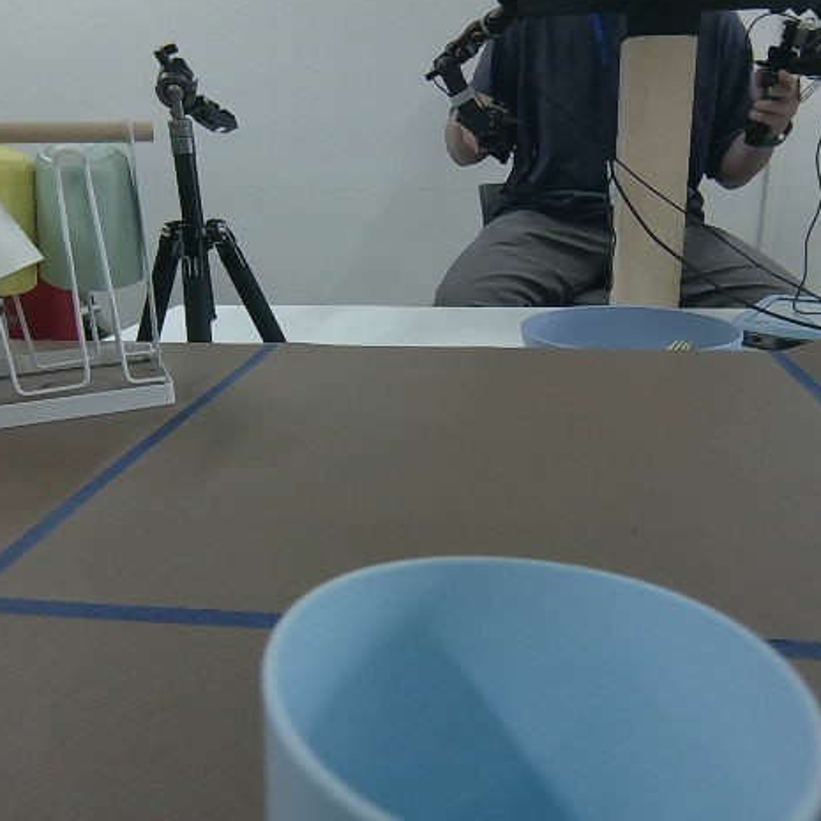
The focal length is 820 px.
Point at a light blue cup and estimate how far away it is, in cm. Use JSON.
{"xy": [470, 687], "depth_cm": 17.7}
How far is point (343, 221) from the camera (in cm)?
248.8
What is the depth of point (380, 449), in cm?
45.1
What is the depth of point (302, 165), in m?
2.44
